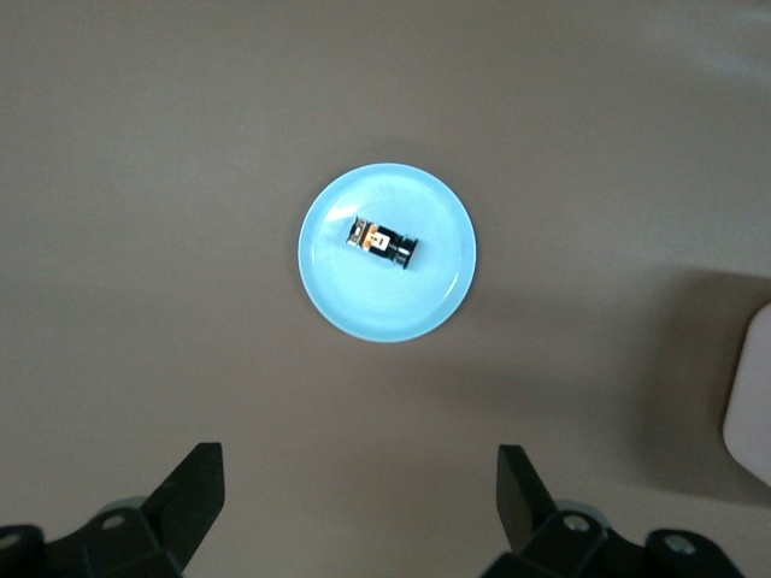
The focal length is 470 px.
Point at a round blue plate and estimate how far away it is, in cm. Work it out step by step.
Pixel: (388, 304)
Opposite edges: (298, 253), (476, 253)
Size in pixels = 476 - 298 = 178 px
Real size ≈ 18.7 cm
Depth = focal length * real size / size in pixels = 470 * 18.7 / 178 = 49.4 cm
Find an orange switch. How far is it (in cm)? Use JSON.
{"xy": [383, 242], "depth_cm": 47.1}
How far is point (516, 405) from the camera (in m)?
0.52
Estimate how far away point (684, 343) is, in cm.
51.0
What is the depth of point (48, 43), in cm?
48.6
